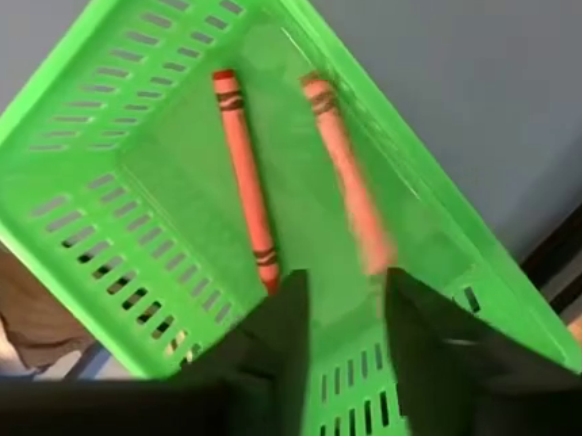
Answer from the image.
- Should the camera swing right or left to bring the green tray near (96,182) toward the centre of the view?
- Left.
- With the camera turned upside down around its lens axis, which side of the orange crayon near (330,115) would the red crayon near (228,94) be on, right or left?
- Right.
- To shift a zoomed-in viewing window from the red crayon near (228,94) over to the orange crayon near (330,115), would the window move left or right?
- Right.
